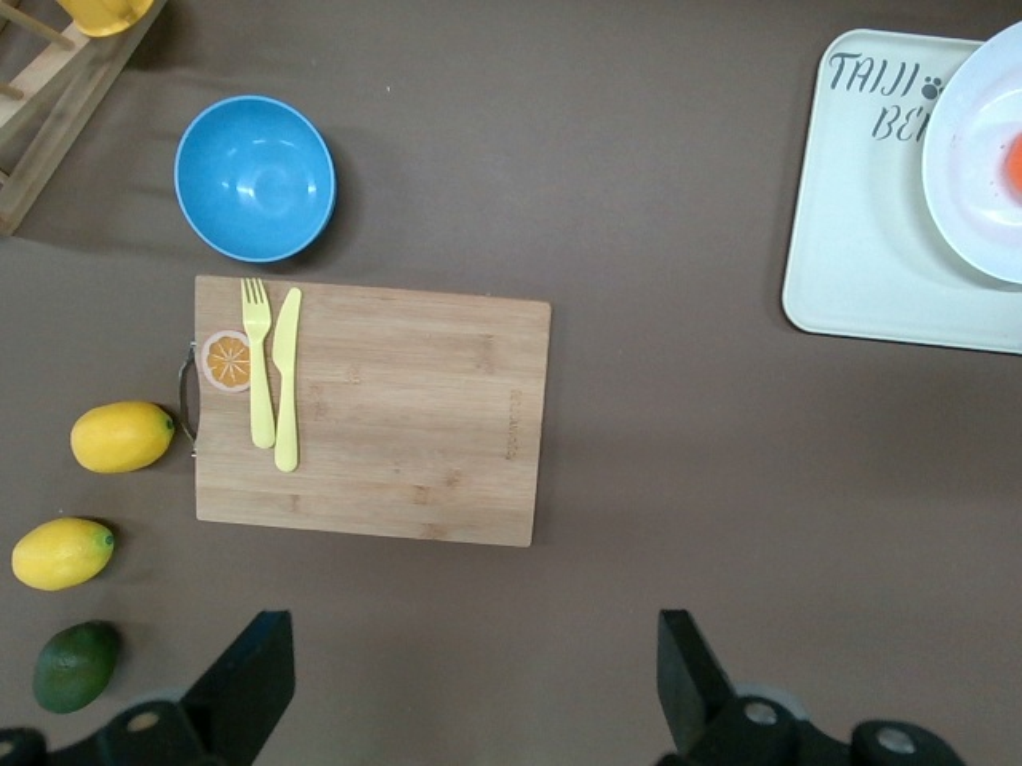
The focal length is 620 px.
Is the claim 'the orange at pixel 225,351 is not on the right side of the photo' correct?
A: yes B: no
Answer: A
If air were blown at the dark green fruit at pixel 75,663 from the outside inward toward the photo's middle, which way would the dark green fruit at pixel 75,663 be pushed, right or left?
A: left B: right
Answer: B
